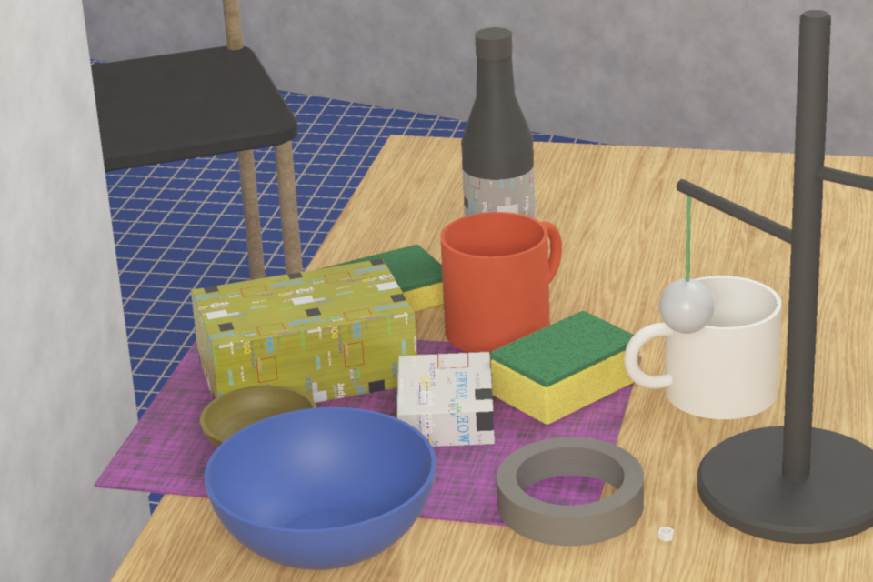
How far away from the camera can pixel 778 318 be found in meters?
1.487

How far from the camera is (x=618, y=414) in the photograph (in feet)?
4.943

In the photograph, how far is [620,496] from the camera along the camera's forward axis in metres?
1.362

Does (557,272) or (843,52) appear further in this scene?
(843,52)

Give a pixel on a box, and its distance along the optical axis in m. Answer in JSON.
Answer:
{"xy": [306, 332], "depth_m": 1.513}

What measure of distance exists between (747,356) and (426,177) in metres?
0.534

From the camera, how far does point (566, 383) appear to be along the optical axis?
149.3 cm

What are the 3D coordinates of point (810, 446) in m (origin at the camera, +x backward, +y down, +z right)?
(-1.385, 0.109, 0.262)

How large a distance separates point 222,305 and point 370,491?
0.233 meters

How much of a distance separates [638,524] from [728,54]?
8.857 ft

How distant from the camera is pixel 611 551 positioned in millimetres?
1350

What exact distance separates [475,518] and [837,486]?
25.4 cm

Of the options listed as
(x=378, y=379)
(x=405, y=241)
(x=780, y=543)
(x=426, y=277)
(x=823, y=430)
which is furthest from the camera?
(x=405, y=241)

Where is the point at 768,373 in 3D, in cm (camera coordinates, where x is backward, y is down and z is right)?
(-149.4, 6.2, 25.1)

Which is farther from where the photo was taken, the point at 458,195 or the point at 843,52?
the point at 843,52

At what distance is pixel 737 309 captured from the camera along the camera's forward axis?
1.545m

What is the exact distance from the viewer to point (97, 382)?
215.1cm

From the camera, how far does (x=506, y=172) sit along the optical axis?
64.03 inches
